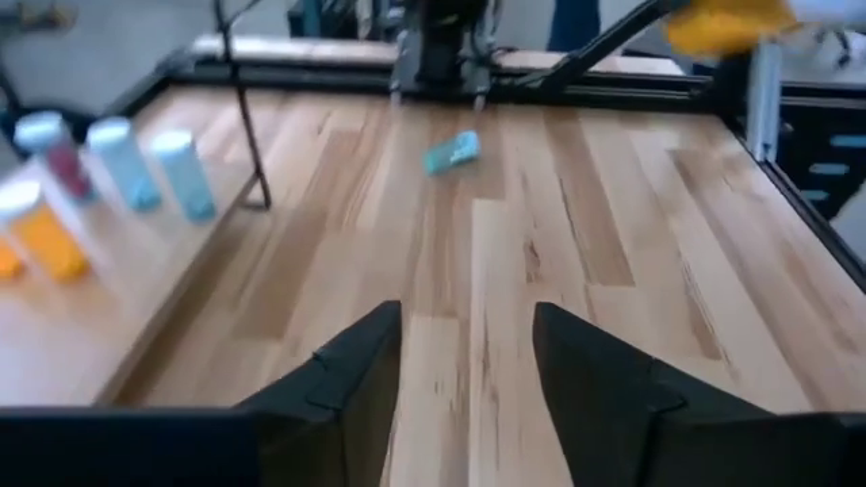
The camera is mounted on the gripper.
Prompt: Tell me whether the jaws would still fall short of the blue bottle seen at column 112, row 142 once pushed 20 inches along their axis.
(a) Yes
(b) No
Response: b

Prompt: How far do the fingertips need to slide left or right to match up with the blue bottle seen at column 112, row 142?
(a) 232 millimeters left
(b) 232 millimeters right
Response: a

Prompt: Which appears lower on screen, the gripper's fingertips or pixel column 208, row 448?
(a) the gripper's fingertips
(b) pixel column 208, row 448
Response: b

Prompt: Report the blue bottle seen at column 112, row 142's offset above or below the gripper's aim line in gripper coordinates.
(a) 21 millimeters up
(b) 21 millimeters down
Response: a

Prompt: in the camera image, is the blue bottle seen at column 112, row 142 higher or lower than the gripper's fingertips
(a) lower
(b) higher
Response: b

